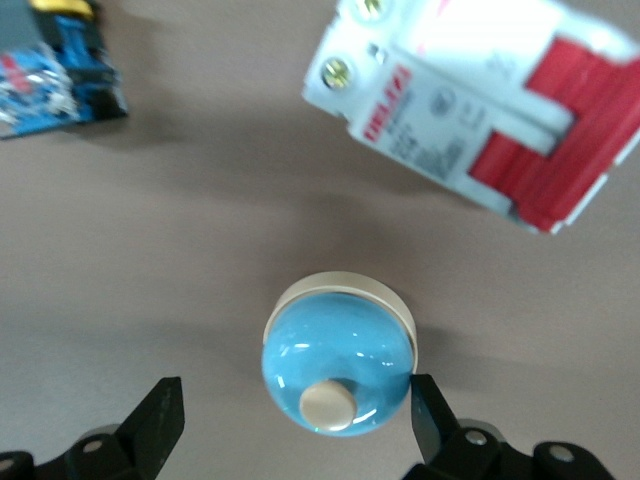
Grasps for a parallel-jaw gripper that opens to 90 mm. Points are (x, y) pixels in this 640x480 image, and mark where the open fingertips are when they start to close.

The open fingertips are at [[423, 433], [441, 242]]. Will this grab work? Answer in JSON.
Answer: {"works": false, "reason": "slips"}

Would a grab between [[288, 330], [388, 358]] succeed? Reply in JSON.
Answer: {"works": false, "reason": "too_narrow"}

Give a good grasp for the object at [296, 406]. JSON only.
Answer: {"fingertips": [[244, 322], [435, 366]]}

